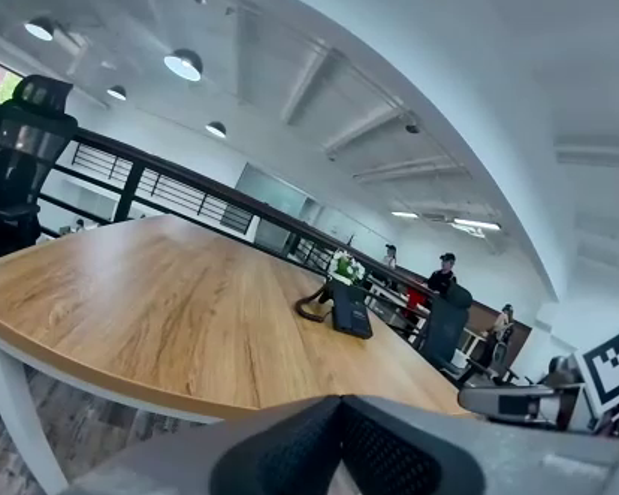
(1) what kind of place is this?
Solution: An indoor office-like space
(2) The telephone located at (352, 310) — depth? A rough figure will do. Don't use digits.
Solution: sixty-two centimetres
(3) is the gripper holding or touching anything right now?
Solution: No, nothing is between the gripper's fingers.
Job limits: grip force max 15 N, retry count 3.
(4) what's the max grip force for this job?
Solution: 15 N
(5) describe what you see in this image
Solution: A tilted wrist-camera view over a wooden table with a black corded desk phone and some white flowers, with office chairs, railings and a few people in the background.
